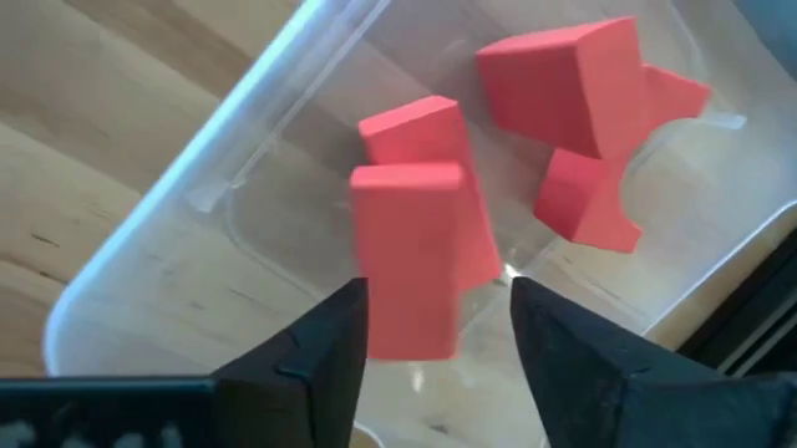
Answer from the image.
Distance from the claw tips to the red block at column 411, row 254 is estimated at 0.014 m.
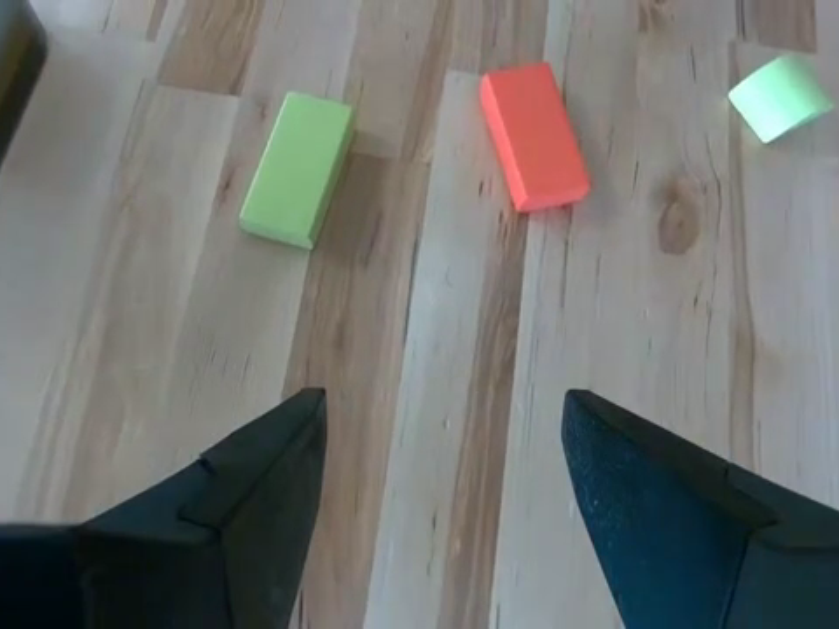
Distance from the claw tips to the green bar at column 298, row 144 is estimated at 0.157 m.
